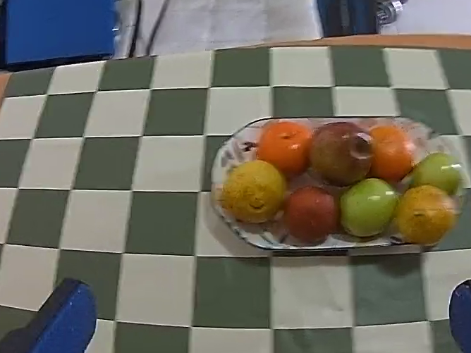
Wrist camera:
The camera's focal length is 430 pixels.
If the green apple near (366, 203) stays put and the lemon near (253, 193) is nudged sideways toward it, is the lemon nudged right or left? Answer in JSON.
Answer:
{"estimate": "right"}
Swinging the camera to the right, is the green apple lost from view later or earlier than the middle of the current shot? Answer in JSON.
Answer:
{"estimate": "later"}
